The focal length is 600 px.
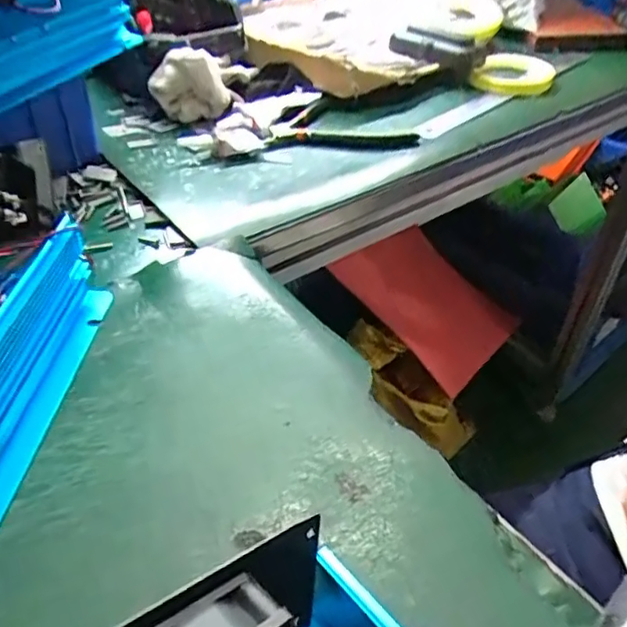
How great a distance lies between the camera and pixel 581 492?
1.503 feet

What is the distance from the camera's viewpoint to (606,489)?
46.8 cm

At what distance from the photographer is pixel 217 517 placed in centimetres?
26.6

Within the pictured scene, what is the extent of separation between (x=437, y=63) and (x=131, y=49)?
312 millimetres

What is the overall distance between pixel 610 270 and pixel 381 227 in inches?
23.91

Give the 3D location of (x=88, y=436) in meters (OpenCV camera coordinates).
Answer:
(-0.111, 0.061, 0.295)

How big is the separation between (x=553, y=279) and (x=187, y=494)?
105.9 cm

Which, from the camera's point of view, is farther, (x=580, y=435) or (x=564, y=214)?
(x=580, y=435)

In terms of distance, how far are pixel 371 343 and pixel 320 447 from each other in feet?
2.734

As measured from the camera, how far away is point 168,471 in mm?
284

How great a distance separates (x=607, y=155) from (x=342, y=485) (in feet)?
3.546

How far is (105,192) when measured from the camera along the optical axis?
46.9 centimetres

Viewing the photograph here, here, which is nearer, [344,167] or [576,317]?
[344,167]

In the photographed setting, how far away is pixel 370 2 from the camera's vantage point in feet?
2.481

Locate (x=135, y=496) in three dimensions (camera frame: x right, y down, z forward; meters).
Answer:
(-0.081, 0.084, 0.273)

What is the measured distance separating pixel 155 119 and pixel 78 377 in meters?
0.326

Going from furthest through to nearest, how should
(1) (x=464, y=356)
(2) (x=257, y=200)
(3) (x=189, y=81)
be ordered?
1. (1) (x=464, y=356)
2. (3) (x=189, y=81)
3. (2) (x=257, y=200)

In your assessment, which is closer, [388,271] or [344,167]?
[344,167]

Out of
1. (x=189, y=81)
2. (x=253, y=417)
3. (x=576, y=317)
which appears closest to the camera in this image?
(x=253, y=417)

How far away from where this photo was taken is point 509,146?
0.560 m

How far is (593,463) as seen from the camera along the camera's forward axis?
477mm

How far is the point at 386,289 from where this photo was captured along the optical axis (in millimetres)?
1099

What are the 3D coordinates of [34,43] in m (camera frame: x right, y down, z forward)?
(-0.189, -0.183, 0.404)
